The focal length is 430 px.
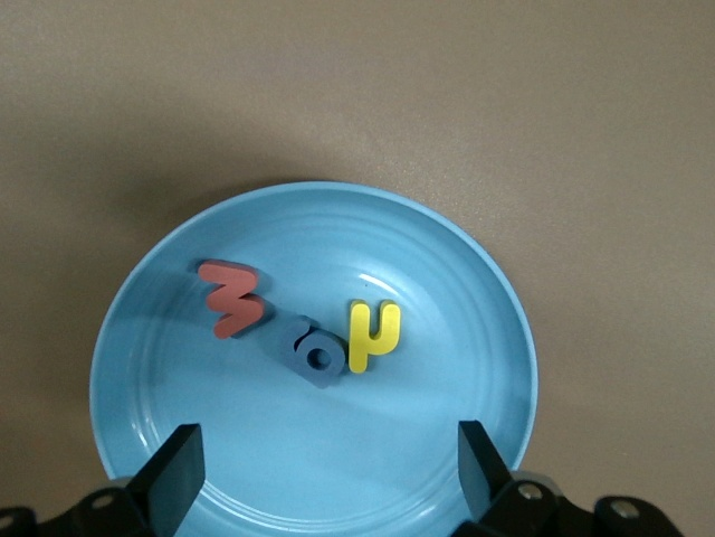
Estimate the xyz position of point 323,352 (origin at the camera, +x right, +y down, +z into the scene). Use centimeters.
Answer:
(-1.7, 3.9, 20.3)

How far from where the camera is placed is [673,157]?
20.8 cm

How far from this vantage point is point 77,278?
0.634 feet

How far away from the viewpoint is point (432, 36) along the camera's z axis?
189 mm

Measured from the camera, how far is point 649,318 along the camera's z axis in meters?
0.224

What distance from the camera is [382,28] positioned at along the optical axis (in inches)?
7.32

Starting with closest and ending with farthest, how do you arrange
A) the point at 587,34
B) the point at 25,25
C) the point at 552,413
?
1. the point at 25,25
2. the point at 587,34
3. the point at 552,413

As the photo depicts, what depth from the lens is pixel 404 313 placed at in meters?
0.206

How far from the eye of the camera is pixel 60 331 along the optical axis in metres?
0.197

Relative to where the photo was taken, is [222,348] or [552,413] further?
[552,413]

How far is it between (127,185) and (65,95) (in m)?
0.043

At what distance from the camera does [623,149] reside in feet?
0.675

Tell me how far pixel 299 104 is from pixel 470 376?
5.92 inches

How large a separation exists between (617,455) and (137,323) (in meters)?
0.256

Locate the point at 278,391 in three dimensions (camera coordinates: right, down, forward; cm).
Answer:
(-3.9, 5.8, 20.8)

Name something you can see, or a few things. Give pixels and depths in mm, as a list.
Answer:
- red letter (231, 295): 191 mm
- yellow letter (371, 333): 204 mm
- slate-blue letter (307, 350): 198 mm

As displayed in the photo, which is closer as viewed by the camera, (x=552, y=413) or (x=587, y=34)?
(x=587, y=34)

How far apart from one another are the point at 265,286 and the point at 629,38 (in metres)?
0.202
